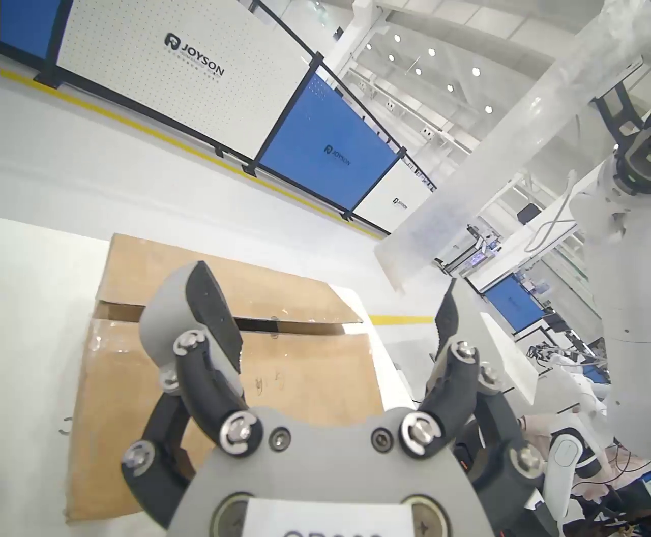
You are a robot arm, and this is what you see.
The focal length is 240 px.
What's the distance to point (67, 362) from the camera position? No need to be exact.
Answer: That's 11 inches.
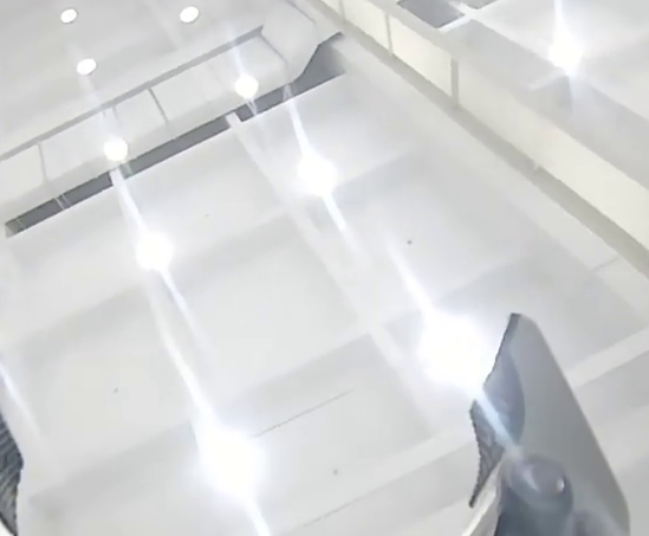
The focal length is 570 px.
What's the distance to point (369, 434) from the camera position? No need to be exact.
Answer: That's 239 inches.
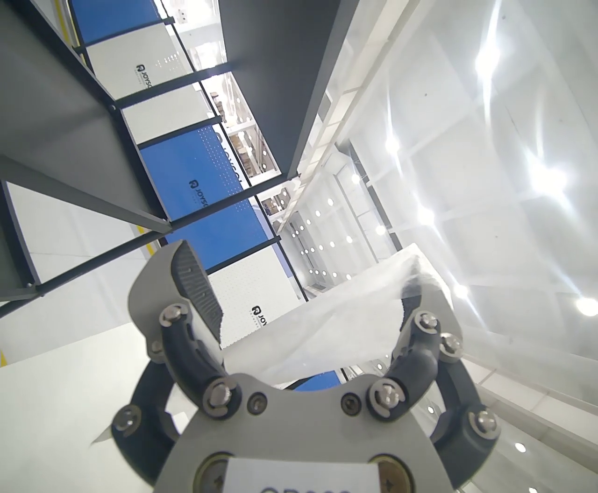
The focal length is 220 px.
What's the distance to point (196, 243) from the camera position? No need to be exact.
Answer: That's 90 inches.
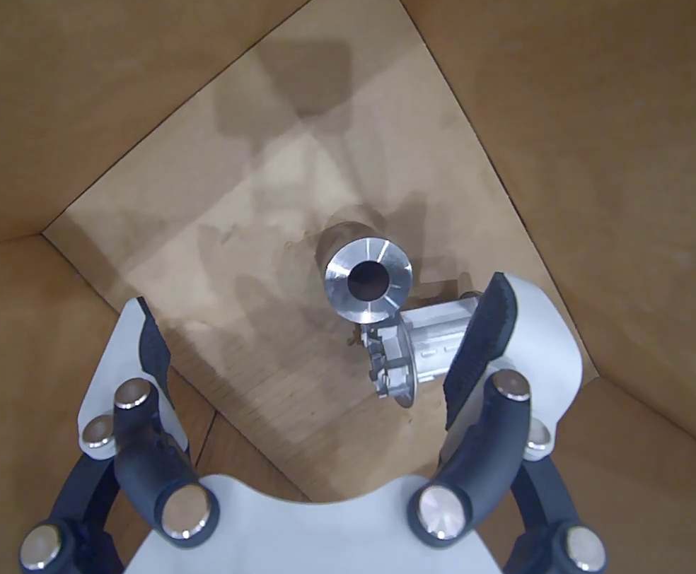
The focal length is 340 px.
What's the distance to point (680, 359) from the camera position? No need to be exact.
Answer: That's 6 inches.
